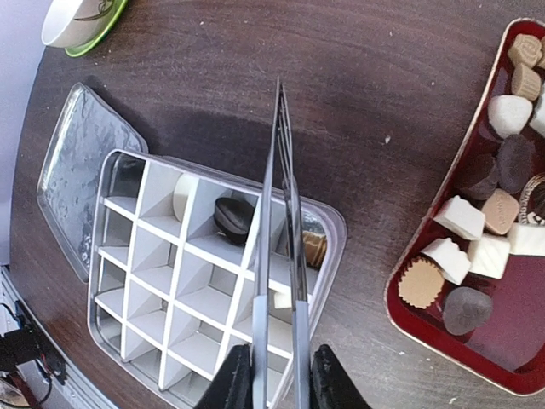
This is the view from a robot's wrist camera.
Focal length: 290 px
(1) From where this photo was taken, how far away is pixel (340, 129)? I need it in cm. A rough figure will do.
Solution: 19 cm
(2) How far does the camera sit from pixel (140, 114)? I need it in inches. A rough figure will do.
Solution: 10 in
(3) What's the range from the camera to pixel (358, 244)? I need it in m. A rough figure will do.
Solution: 0.19 m
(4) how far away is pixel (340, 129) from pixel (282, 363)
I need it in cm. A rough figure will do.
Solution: 18 cm
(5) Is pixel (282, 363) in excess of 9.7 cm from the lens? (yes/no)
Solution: Yes
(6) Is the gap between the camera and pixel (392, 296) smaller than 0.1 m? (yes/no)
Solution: No
